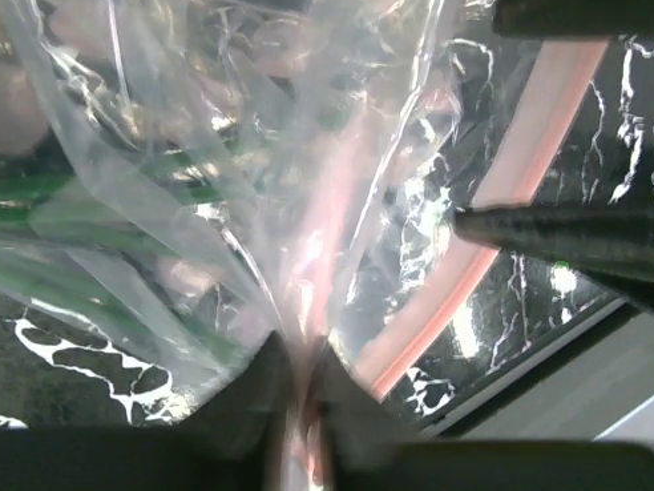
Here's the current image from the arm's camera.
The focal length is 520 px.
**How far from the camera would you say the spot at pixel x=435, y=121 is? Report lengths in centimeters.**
~23.2 centimeters

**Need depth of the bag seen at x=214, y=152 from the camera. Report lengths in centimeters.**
~19.1 centimeters

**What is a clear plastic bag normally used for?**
Holding and carrying items

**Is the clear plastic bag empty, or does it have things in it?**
It has things in it

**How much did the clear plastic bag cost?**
The photo doesn't show a price, so I can't tell what the bag cost.

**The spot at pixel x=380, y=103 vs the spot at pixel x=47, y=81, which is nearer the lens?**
the spot at pixel x=47, y=81

